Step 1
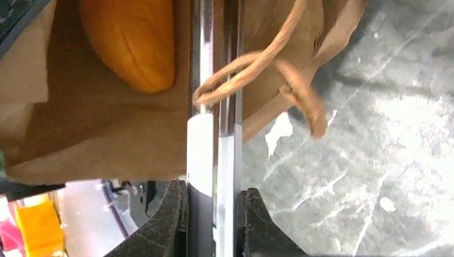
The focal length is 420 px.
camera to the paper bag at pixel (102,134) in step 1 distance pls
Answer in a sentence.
The estimated depth of the paper bag at pixel (102,134) in step 1 from the camera is 233 mm.

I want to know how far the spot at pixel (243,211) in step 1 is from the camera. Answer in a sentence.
The spot at pixel (243,211) in step 1 is at a depth of 115 mm.

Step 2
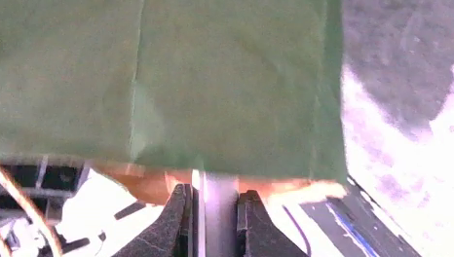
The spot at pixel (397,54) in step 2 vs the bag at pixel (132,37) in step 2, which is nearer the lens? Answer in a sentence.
Checking the spot at pixel (397,54) in step 2 against the bag at pixel (132,37) in step 2, the one with less depth is the bag at pixel (132,37) in step 2.

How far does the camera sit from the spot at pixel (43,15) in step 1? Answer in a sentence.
The spot at pixel (43,15) in step 1 lies at roughly 189 mm from the camera.

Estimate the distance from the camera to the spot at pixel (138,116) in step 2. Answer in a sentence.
The spot at pixel (138,116) in step 2 has a depth from the camera of 130 mm.

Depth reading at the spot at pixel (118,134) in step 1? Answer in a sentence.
The spot at pixel (118,134) in step 1 lies at roughly 234 mm from the camera.

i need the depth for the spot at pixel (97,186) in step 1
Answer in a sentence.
Looking through the camera, the spot at pixel (97,186) in step 1 is about 585 mm away.

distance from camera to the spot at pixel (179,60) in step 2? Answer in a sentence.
Measured from the camera, the spot at pixel (179,60) in step 2 is 133 mm away.

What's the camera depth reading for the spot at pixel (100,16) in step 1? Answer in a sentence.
The distance between the camera and the spot at pixel (100,16) in step 1 comes out to 239 mm.

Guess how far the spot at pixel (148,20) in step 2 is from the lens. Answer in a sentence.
The spot at pixel (148,20) in step 2 appears at a camera distance of 133 mm.

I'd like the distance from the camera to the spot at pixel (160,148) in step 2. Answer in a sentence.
The spot at pixel (160,148) in step 2 lies at roughly 129 mm from the camera.

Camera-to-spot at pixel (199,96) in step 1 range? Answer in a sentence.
The spot at pixel (199,96) in step 1 appears at a camera distance of 145 mm.

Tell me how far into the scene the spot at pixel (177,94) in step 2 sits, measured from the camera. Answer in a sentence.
The spot at pixel (177,94) in step 2 has a depth from the camera of 132 mm.

